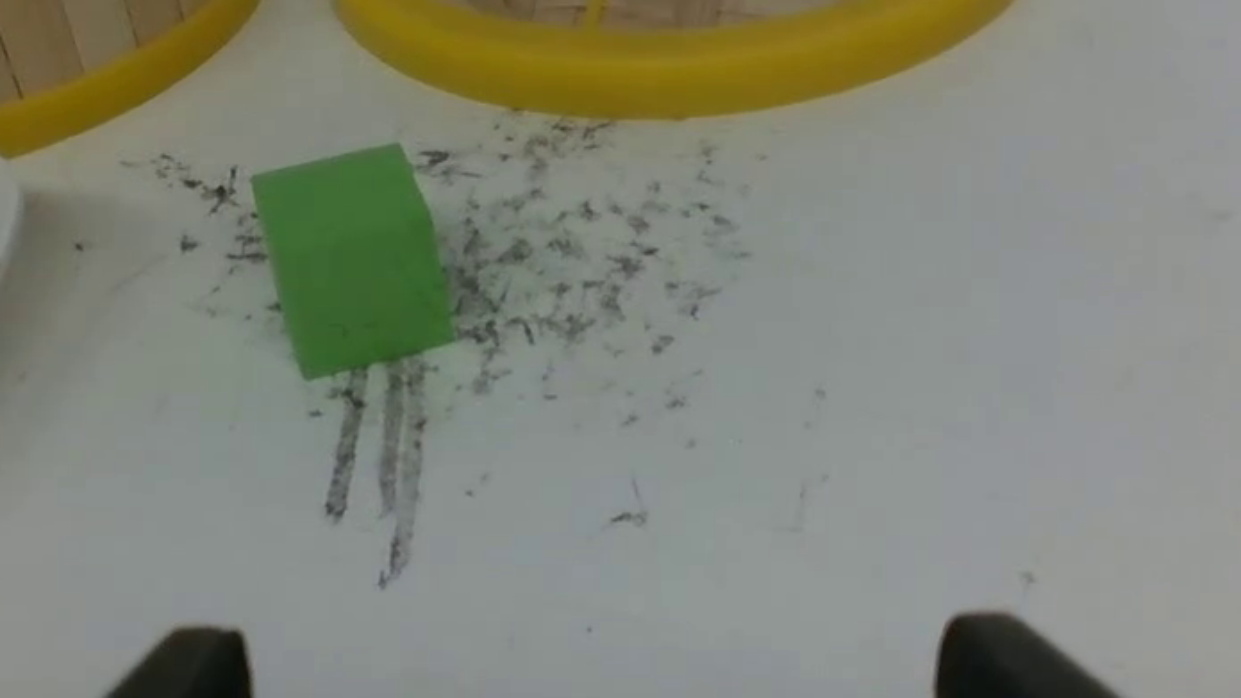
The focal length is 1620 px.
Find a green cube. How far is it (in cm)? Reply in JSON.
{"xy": [338, 206], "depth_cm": 34.8}
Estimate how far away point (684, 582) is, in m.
0.30
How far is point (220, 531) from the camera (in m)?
0.32
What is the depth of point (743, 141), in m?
0.42
